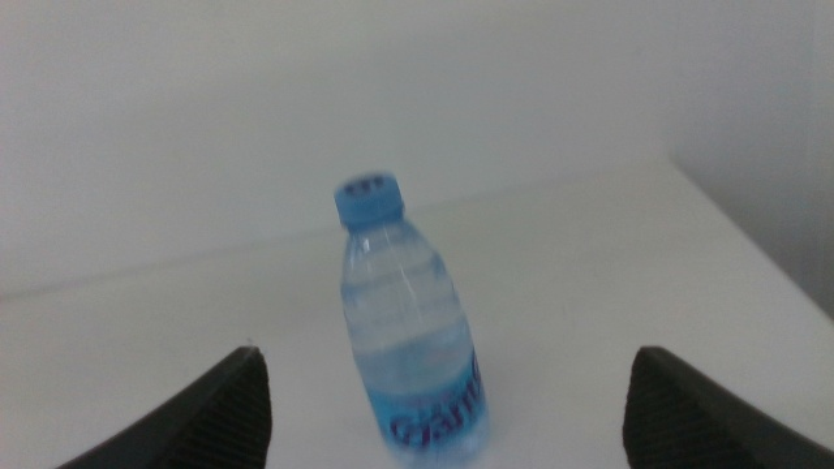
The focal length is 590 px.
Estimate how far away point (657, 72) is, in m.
0.590
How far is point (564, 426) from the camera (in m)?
0.335
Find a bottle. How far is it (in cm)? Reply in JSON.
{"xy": [409, 332], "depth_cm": 29.2}
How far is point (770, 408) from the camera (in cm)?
31.5
